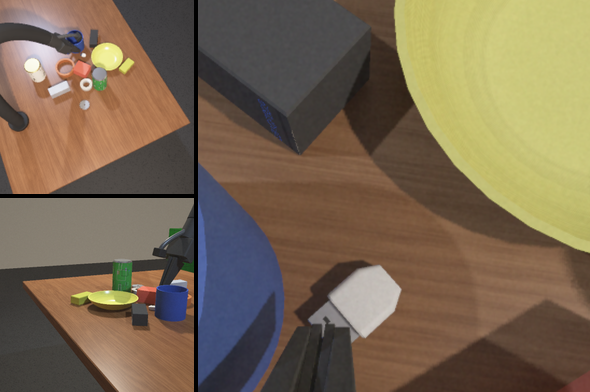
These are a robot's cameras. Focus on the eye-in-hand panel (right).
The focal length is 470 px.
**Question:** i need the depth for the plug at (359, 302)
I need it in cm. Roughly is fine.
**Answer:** Roughly 14cm

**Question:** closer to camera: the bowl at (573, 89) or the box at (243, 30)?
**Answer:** The box

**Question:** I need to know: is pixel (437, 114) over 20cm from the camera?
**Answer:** Nope

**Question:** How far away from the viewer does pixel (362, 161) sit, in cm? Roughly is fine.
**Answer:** Roughly 16cm

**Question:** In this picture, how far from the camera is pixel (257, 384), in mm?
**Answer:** Roughly 140mm

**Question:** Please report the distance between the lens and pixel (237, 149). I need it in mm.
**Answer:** Roughly 161mm

